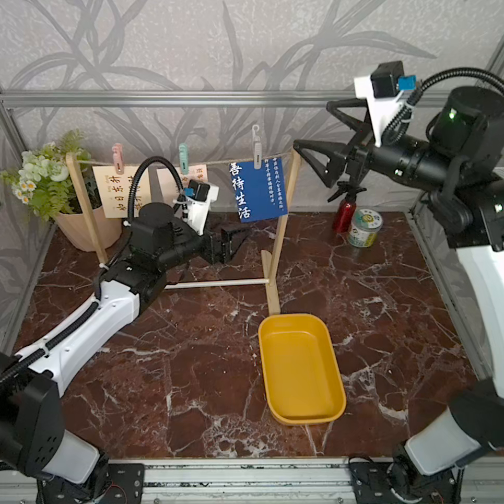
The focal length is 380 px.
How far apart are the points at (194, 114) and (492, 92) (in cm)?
72.2
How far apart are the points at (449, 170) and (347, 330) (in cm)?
59.8
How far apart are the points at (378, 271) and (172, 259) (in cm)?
68.0
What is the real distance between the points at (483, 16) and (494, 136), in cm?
65.6
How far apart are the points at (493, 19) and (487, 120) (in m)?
0.66
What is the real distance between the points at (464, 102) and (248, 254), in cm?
75.6
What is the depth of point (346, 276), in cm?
107.1
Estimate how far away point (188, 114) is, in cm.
101.7
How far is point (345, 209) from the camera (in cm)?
110.9
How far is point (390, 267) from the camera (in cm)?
109.6
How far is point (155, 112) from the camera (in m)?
1.02
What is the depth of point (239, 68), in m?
0.93
